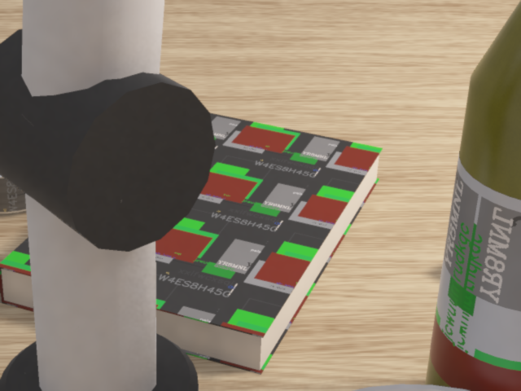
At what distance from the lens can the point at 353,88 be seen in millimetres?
915

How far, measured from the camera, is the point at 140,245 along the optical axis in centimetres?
44.9

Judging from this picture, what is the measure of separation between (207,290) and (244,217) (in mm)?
82

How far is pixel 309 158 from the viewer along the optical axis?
2.452 feet

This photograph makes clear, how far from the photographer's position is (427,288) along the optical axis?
2.170ft

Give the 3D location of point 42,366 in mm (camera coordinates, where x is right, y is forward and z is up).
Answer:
(-100, 502, -79)

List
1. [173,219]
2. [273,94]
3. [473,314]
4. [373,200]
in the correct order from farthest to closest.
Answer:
[273,94], [373,200], [473,314], [173,219]

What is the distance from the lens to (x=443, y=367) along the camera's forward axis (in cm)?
52.1

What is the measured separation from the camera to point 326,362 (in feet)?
1.953

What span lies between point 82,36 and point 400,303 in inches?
12.03

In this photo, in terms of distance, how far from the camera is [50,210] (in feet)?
1.420

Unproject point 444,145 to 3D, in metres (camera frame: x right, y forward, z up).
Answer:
(0.140, 0.830, 0.038)

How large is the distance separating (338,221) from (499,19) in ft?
1.529

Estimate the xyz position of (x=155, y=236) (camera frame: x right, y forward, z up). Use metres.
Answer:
(-0.044, 0.453, -0.017)

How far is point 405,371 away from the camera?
59.2 cm

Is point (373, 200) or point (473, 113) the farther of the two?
point (373, 200)

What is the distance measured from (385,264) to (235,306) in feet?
0.424

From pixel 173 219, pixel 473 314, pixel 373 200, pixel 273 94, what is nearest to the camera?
pixel 173 219

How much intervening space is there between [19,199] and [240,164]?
5.80 inches

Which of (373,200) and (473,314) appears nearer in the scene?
(473,314)

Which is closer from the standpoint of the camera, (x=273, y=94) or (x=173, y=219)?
(x=173, y=219)

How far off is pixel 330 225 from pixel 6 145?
277 millimetres

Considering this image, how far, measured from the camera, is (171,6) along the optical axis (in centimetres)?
106.8
